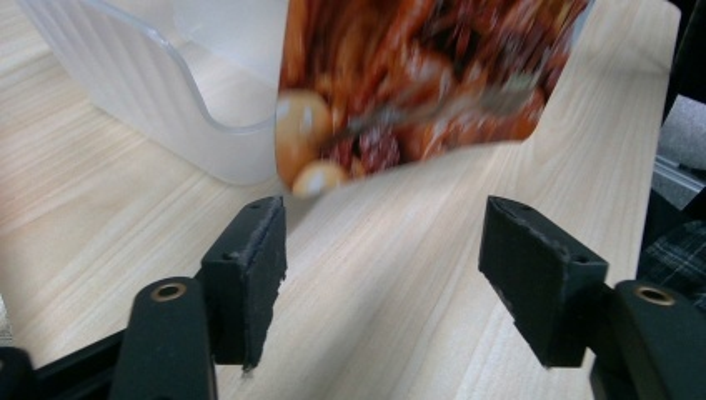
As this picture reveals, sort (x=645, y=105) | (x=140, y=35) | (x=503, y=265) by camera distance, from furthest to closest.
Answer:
(x=645, y=105) → (x=140, y=35) → (x=503, y=265)

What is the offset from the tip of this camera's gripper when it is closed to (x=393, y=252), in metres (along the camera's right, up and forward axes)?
(0.011, -0.020, 0.071)

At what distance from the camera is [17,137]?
0.193m

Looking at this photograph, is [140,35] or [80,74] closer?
[140,35]

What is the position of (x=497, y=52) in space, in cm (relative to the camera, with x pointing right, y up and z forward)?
(5.9, 6.0, 14.6)

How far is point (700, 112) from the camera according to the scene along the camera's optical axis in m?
1.409

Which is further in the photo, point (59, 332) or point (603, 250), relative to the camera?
point (603, 250)

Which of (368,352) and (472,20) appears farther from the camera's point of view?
(368,352)

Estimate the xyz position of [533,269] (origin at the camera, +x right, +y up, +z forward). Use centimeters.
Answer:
(4.0, -1.5, 7.9)

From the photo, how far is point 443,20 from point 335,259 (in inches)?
4.44

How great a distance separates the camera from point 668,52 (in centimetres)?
34.3

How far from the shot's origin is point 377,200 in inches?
7.88

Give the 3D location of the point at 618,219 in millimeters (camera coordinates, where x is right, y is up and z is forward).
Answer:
(161, -12, 215)

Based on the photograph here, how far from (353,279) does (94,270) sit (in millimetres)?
116

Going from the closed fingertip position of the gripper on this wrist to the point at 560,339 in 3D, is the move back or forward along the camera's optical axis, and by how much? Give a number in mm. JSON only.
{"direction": "back", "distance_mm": 40}

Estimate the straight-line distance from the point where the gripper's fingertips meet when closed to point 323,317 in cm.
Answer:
7.0

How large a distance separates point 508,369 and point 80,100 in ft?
0.894

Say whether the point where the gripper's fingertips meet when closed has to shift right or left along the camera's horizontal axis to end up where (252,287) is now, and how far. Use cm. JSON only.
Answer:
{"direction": "left", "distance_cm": 3.0}

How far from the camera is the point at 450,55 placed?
137 millimetres

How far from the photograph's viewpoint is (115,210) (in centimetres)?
17.6

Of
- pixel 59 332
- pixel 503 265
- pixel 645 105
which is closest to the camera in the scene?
pixel 503 265

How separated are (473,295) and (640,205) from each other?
13.7 centimetres

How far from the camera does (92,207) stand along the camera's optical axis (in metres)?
0.176

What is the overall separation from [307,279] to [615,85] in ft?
0.992

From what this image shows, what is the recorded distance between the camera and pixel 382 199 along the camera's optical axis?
0.662 ft

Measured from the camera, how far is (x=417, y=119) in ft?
0.493

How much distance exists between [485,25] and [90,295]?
195mm
